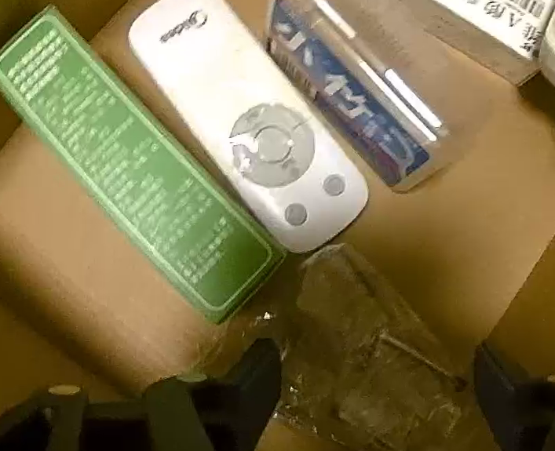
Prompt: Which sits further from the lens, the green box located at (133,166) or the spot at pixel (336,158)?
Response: The more distant is the spot at pixel (336,158).

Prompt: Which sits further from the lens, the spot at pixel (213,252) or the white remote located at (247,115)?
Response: The more distant is the white remote located at (247,115).

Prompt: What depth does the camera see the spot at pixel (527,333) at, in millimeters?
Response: The camera is 193 millimeters from the spot at pixel (527,333).

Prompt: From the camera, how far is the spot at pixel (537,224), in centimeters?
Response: It's roughly 23.1 centimeters from the lens.

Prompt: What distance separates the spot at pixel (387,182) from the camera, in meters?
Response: 0.223 meters or so.

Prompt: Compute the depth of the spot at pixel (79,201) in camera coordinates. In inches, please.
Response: It's roughly 8.8 inches from the lens.

